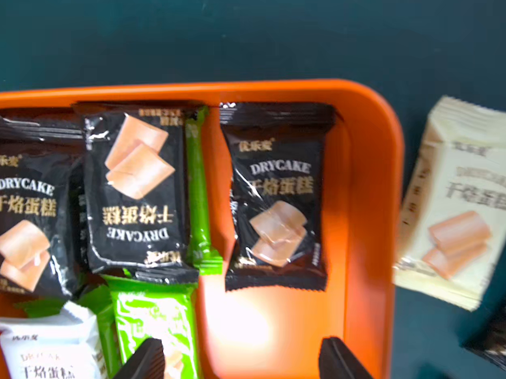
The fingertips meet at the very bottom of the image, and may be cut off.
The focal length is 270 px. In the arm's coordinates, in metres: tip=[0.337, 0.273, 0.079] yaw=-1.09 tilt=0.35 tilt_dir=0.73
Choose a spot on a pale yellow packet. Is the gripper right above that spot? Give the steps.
Pale yellow packet: pixel (466, 205)
Going straight down, the gripper lands at: (249, 281)
Error right in the image ≈ 0.103 m
Error up in the image ≈ 0.046 m
Image right, in the arm's axes = (cos(yaw), sin(yaw)) = (cos(-1.09), sin(-1.09)) = (0.462, -0.887)
Image up, in the arm's axes = (-sin(yaw), cos(yaw)) = (0.887, 0.462)
Move = error right · image right + error up · image up = 0.103 · (0.462, -0.887) + 0.046 · (0.887, 0.462) = (0.088, -0.070) m
Goal = tip + move = (0.337, 0.273) + (0.088, -0.070) = (0.425, 0.203) m
Length of the move = √(0.088² + (-0.070)²) = 0.112 m
Lined up (within 0.02 m)? 0.112 ≥ 0.02, so no
